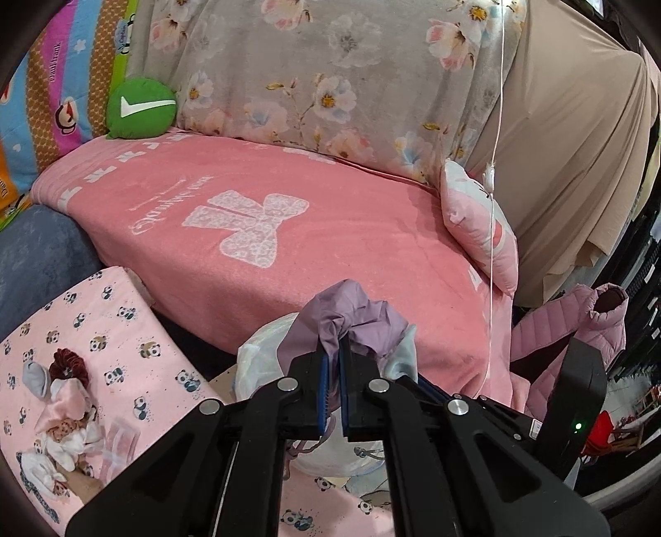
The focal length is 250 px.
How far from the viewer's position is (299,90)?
72.3 centimetres

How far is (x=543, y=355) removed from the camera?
58.2 centimetres

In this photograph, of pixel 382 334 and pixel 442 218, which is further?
pixel 442 218

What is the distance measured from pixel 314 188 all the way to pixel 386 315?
606 mm

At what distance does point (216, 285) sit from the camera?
15.65 inches

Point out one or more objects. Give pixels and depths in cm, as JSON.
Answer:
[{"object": "panda-print counter", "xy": [124, 331], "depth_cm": 28.3}, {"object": "purple cloth", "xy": [351, 314], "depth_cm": 12.8}, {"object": "pink bed", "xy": [289, 231], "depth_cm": 50.8}]

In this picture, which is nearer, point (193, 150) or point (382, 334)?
point (382, 334)

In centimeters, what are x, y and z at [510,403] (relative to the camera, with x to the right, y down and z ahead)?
(49.3, 37.7, 52.2)

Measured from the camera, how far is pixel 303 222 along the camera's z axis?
545mm

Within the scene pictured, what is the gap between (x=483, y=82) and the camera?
56.4 centimetres

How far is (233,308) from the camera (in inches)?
16.56

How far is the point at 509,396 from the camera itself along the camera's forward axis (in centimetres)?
53.9

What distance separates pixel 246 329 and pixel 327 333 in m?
0.376

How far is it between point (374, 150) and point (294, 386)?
916 millimetres

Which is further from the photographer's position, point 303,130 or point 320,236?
point 303,130

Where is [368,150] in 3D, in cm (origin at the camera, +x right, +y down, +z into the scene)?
(11.6, -43.8, 85.1)

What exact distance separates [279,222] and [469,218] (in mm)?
456

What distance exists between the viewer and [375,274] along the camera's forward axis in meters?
0.485
